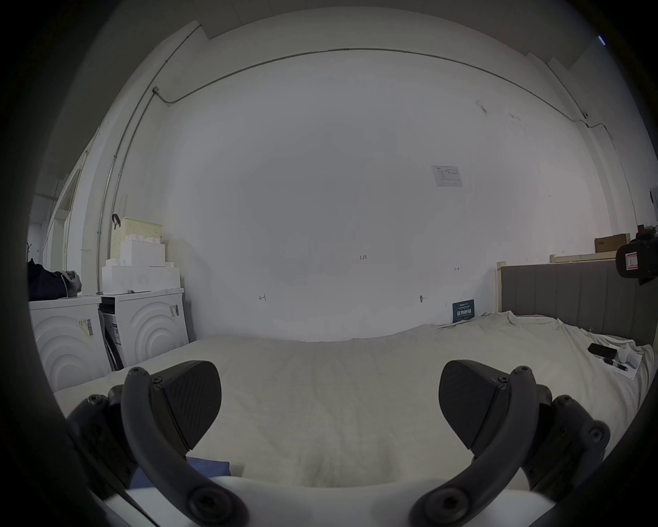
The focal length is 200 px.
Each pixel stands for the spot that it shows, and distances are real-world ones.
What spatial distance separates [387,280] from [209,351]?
1095mm

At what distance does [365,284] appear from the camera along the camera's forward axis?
1161 mm

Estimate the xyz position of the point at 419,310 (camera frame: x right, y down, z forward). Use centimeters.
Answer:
(55.8, 28.7, 112.4)

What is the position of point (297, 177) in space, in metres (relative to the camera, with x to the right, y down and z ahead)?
(-0.213, -0.572, 1.231)

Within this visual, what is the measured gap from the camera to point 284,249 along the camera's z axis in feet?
3.99

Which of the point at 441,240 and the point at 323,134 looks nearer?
the point at 441,240

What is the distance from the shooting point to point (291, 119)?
126.1 centimetres

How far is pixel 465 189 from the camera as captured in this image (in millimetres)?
1129

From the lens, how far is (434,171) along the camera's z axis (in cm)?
115.5

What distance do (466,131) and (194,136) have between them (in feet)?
7.99

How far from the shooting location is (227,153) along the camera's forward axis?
129.5 cm

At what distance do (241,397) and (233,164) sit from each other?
4.869ft

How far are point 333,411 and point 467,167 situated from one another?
1666 millimetres

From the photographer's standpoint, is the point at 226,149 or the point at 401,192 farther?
the point at 226,149

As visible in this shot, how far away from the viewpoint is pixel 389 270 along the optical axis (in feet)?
3.79

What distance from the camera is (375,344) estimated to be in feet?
3.04

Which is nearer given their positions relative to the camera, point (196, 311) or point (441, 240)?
point (441, 240)

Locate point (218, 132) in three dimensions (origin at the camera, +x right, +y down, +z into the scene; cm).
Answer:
(-97.5, -115.2, 132.2)

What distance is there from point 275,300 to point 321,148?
1074mm

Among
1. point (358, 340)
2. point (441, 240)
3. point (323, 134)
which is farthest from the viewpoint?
point (323, 134)

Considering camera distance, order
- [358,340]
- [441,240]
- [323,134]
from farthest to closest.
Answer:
1. [323,134]
2. [441,240]
3. [358,340]

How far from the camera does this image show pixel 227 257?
4.099ft

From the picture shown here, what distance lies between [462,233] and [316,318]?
1110mm
